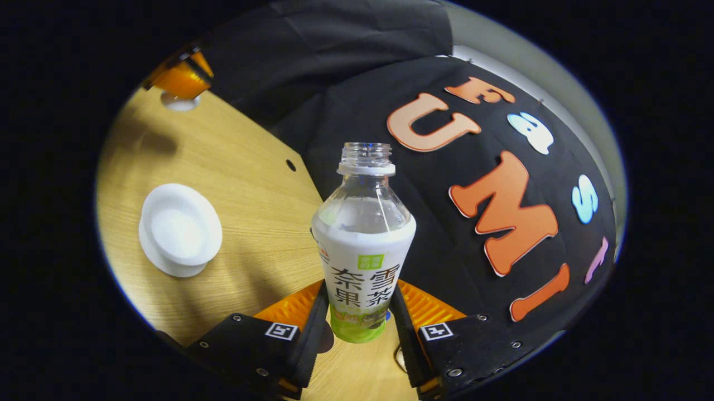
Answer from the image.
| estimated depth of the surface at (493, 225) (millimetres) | 423 |
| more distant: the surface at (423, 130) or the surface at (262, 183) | surface at (423, 130) |
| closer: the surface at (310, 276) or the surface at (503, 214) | surface at (310, 276) |
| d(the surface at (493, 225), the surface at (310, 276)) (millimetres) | 516 |
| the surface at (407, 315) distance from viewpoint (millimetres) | 85 |
